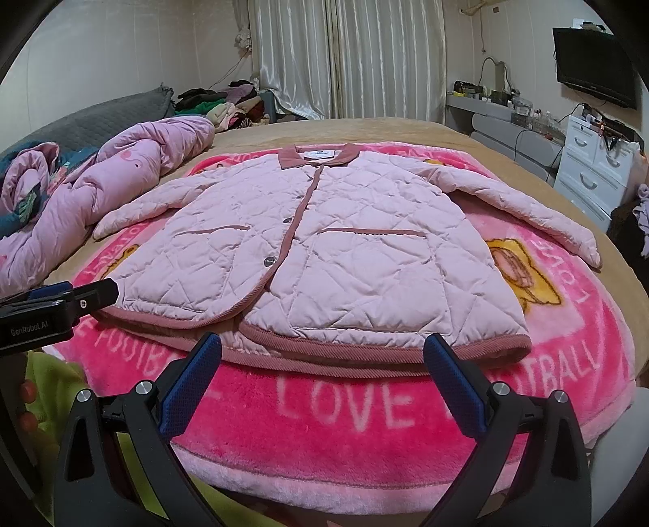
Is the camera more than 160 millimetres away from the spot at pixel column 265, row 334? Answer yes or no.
yes
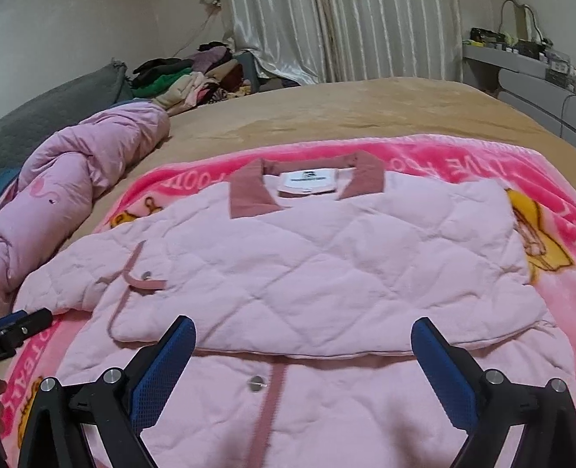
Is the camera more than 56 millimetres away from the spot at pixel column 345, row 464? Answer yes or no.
yes
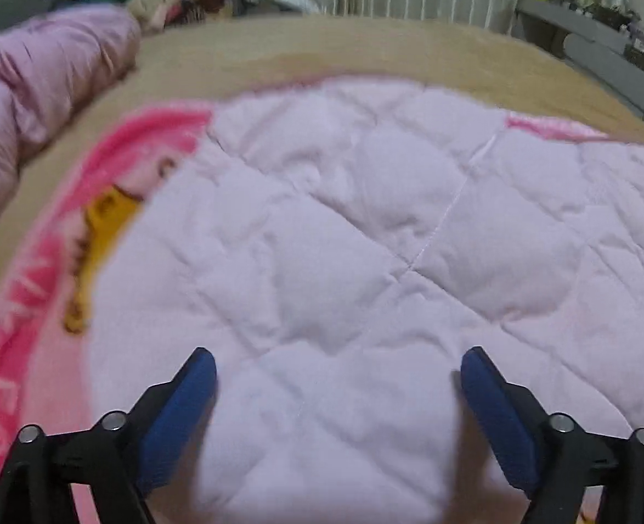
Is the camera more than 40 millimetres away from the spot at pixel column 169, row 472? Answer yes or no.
yes
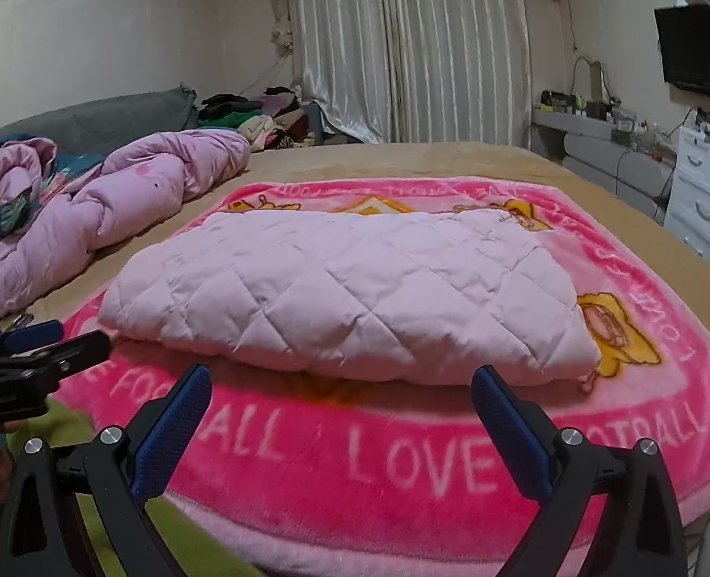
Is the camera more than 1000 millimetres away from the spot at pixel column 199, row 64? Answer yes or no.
yes
